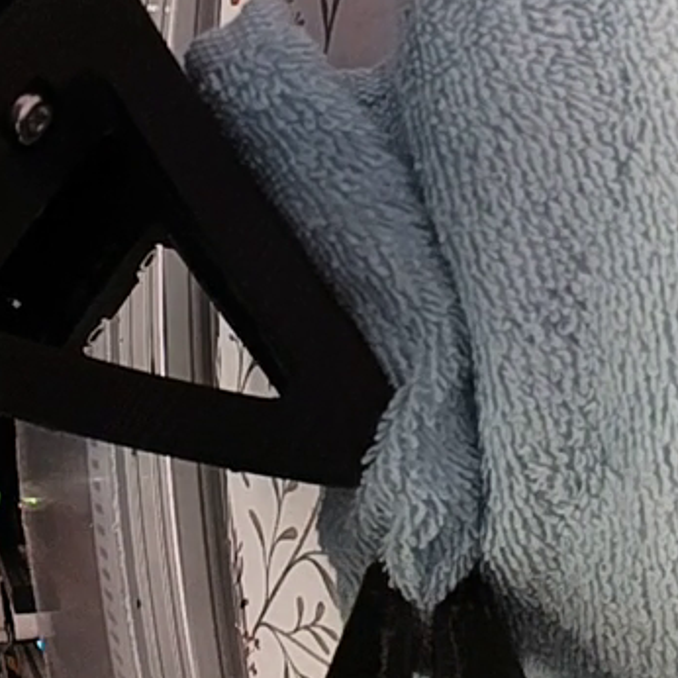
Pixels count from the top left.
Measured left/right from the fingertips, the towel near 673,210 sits 2.7 cm right.
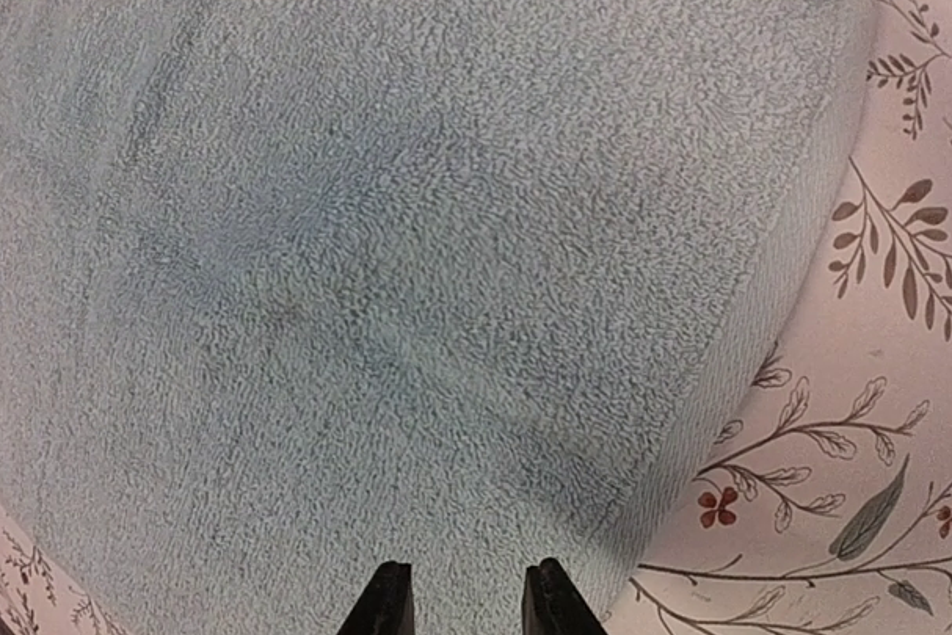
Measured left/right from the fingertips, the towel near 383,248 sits 2.0 cm left.
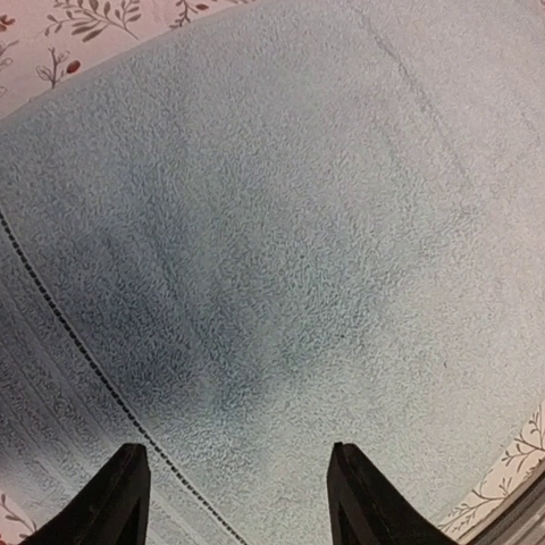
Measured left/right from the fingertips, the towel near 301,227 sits 2.8 cm right.
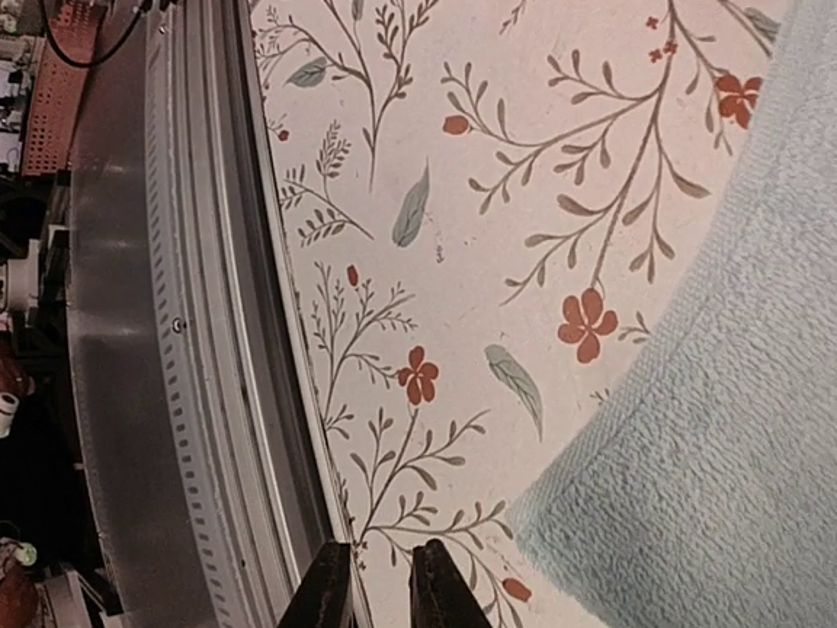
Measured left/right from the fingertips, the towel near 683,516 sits 7.5 cm right.
